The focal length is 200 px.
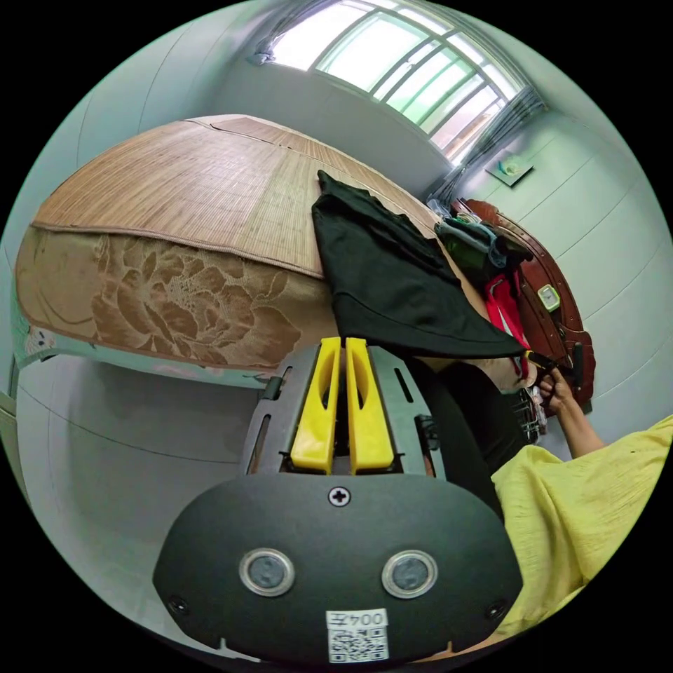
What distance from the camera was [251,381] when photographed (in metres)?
0.378

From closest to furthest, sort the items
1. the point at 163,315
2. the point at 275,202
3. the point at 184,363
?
the point at 163,315, the point at 184,363, the point at 275,202

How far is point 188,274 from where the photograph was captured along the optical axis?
0.681ft

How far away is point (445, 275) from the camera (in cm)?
57.2

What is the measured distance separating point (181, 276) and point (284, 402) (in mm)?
247

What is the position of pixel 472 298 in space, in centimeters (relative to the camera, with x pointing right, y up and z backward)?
(66.5, 22.2, -84.2)

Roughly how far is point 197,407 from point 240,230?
2.076ft

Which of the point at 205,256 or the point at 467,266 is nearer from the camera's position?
the point at 205,256

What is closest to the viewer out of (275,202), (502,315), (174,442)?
(275,202)

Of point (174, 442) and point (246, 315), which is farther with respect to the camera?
point (174, 442)

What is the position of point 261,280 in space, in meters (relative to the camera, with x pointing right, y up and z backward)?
(-0.108, 0.086, -0.256)

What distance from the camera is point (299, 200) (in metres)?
0.403

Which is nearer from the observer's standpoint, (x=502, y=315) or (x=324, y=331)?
(x=324, y=331)

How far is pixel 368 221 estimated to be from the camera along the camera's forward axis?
1.519ft

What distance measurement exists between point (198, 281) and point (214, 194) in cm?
21.7

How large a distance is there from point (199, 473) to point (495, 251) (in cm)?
182.7

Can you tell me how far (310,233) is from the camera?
1.155 ft

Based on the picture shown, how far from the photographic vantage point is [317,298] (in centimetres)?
29.6

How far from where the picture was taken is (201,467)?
0.502m

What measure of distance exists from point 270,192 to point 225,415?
71.5 cm

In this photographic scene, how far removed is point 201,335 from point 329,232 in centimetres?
29.9

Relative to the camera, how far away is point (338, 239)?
36.1cm

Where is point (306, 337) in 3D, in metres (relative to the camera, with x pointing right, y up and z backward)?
(-0.050, 0.009, -0.309)
